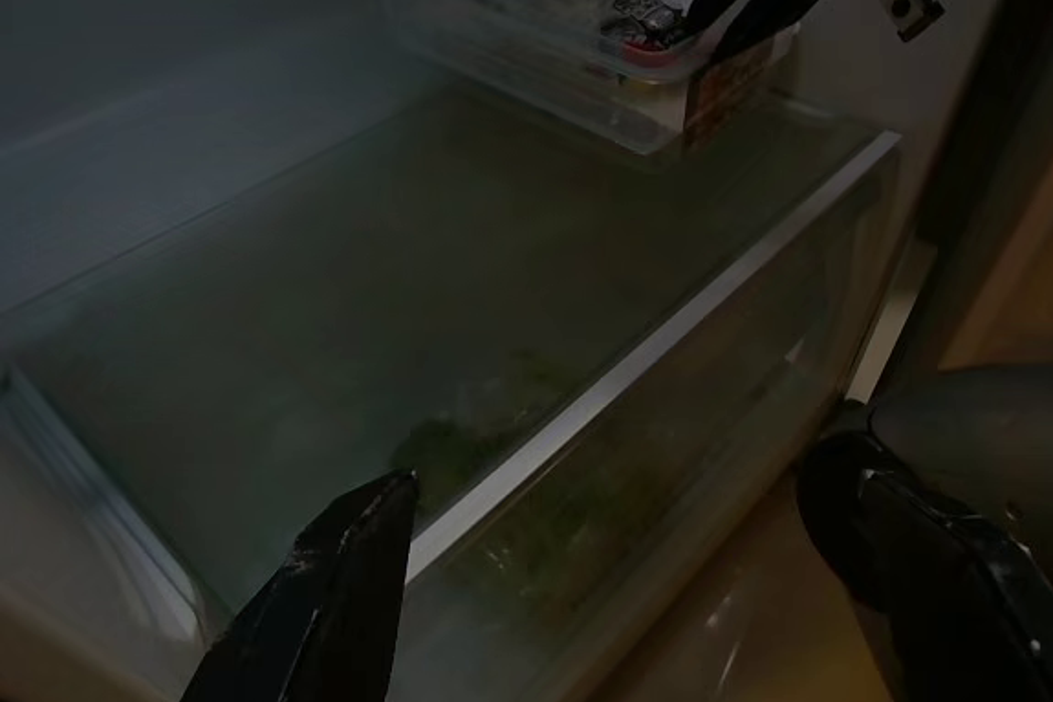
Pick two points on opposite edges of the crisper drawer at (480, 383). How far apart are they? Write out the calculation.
True size ≈ 42.6 cm
Endpoints: (255, 190), (695, 567)
Size in the image = √((695 - 255)² + (567 - 190)²) = 579 px
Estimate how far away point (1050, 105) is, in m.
0.419
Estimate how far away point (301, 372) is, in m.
0.397
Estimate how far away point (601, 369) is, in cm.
39.6
